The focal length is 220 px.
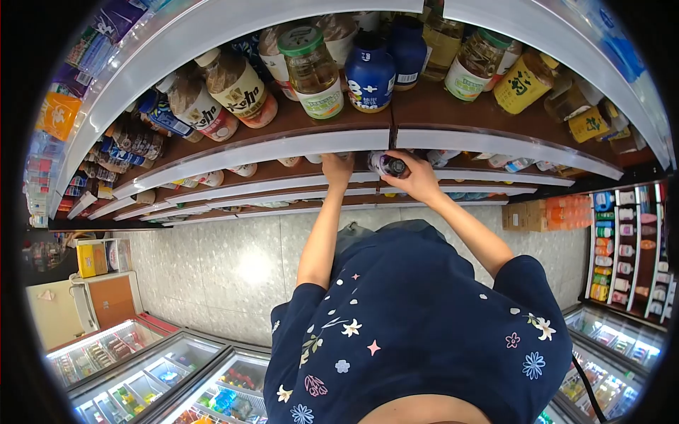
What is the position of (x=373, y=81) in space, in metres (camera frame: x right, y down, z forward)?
(0.027, -0.180, 0.225)

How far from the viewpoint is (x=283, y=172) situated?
0.65 meters

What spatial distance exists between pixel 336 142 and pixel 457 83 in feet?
0.96

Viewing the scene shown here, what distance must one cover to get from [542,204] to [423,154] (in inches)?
40.15

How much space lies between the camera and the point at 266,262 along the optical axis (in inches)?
61.50

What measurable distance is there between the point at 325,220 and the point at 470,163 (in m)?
0.50

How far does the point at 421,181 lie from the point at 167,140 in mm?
576

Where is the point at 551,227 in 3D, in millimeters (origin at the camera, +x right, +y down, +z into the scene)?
(1194, 6, 886)

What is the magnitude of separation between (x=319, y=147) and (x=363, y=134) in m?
0.11

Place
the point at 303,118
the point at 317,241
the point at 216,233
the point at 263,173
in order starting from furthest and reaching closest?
the point at 216,233
the point at 263,173
the point at 317,241
the point at 303,118

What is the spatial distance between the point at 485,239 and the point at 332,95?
0.34 m

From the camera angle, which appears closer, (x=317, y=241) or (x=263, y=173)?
(x=317, y=241)

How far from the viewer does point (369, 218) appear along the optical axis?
142.6 cm

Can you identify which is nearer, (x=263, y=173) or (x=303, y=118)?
(x=303, y=118)

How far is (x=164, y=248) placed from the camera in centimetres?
175.3

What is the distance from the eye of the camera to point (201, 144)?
0.34 meters

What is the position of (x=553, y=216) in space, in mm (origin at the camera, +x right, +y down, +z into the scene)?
(1198, -59, 865)

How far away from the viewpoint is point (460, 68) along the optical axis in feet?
0.72

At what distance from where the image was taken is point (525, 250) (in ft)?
4.61

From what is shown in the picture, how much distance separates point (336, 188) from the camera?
461 mm

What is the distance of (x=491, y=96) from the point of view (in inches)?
11.71

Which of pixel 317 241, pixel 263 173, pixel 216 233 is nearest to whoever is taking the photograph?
pixel 317 241

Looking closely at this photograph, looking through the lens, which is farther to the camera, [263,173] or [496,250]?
[263,173]
